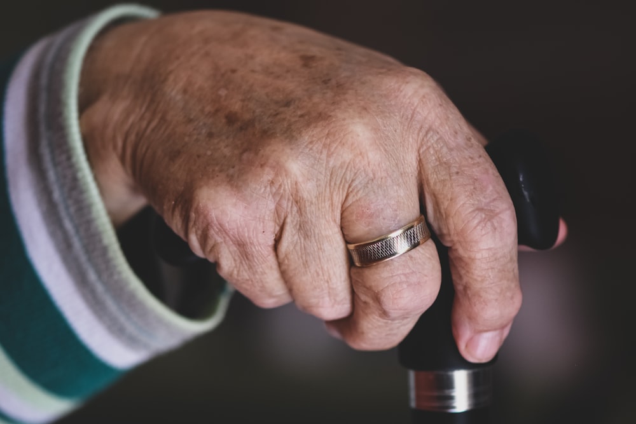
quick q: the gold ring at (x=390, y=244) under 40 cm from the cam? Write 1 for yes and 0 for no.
1
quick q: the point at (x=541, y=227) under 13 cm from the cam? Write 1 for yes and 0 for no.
0
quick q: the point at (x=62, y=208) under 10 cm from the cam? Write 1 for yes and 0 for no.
0
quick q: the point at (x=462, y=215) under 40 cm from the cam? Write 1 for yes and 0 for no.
1
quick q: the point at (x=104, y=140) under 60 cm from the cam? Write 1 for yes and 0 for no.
1
